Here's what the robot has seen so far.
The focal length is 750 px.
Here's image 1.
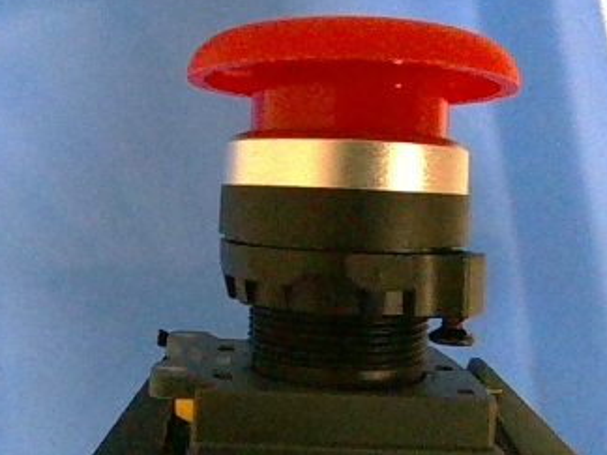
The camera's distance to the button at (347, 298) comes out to 7.7 cm.
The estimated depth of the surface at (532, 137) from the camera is 21.5 cm.
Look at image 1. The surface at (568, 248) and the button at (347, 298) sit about 14.5 cm from each other.
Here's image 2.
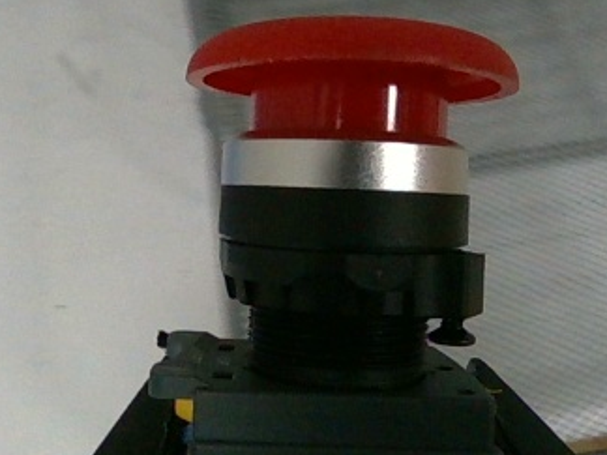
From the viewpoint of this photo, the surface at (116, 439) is 7.6 cm away.
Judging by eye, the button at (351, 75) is 7.9 cm from the camera.
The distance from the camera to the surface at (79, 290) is 36.3 cm.
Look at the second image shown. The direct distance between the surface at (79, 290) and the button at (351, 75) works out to 30.9 cm.
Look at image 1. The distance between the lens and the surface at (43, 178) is 20.4 cm.
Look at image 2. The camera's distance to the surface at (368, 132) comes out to 8.0 cm.
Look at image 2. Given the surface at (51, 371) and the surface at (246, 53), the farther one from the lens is the surface at (51, 371).
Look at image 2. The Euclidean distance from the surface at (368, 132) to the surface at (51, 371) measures 30.1 cm.
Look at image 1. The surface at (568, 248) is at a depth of 20.5 cm.
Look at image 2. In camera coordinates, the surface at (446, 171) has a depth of 8.2 cm.
